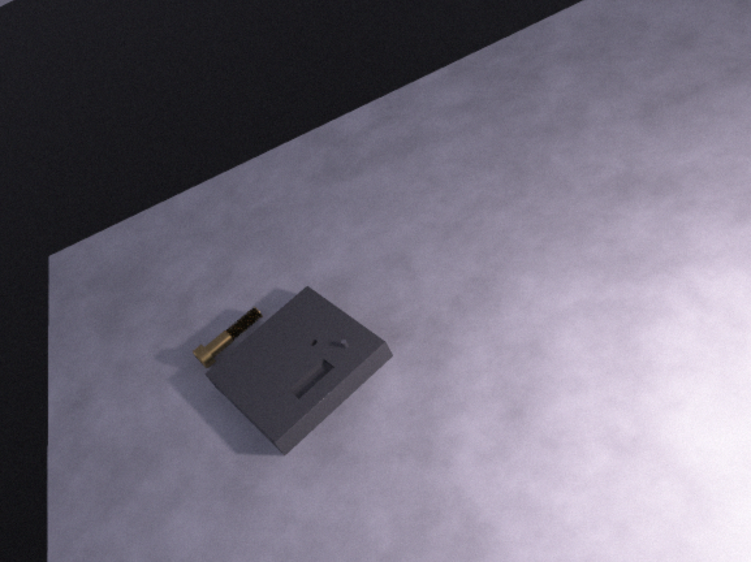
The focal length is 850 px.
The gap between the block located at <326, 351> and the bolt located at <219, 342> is 2.1 centimeters.
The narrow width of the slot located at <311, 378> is 1.8 centimeters.
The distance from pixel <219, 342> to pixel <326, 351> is 13.7 centimeters.
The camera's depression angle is 42 deg.
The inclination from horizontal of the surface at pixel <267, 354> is 0 deg.
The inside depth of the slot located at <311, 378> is 0.6 centimeters.
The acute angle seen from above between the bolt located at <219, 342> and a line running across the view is 39 deg.
